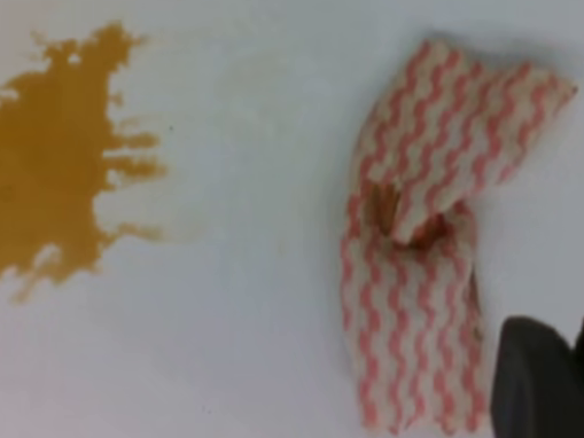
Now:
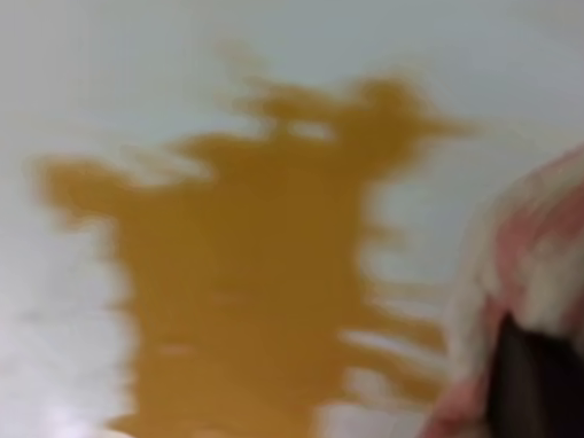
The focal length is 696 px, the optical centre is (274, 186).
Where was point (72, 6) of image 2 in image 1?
out of view
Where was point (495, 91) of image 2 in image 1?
[134, 14]
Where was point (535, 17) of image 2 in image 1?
out of view
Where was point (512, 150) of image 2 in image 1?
[150, 42]
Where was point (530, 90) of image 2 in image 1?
[151, 9]
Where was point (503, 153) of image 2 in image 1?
[146, 44]
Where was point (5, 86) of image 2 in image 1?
out of view
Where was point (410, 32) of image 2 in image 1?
out of view
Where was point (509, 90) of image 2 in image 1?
[141, 12]
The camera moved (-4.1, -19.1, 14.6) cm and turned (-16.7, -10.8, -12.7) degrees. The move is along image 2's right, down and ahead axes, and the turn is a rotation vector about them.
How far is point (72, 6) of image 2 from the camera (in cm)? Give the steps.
Match in image 1: out of view, so can't triangulate
Estimated depth ≈ 25.0 cm
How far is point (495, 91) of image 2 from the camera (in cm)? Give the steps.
Match in image 1: (134, 14)
Lens distortion: small
Without the rotation = (134, 14) rotated by (16.7, 10.8, 12.7) degrees = (327, -235)
Shift in y = -235 − 91 = -326 px
Pixels from centre = -235 − 186 = -421 px
Depth = (focal length × move down − pixels from centre × move ahead) / shift = (696 × (-19.1) − (-421) × 14.6) / (-326) = (-13293.6 − (-6146.6)) / (-326) = -7147 / (-326) = 21.9 cm
